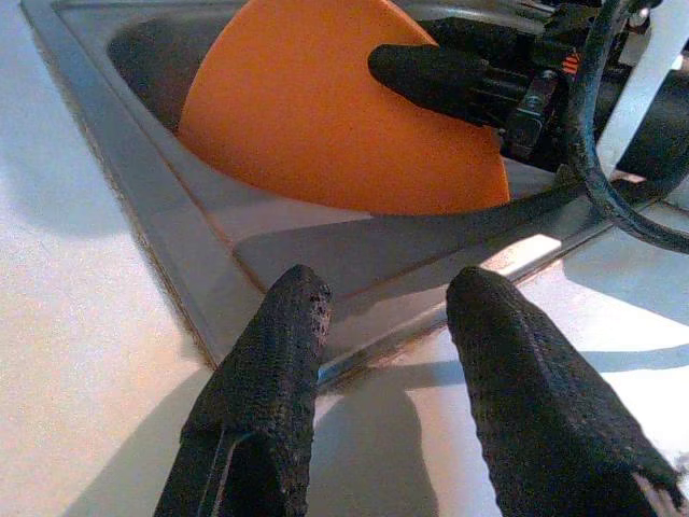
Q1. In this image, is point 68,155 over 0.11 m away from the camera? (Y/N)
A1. Y.

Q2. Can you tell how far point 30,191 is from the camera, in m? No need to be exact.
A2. 0.17 m.

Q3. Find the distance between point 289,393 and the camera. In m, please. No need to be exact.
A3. It's about 0.06 m away.

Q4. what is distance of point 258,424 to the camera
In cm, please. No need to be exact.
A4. 6 cm or so.

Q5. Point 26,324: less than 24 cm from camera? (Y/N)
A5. Y.

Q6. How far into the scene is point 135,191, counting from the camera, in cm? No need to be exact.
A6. It's about 16 cm away.

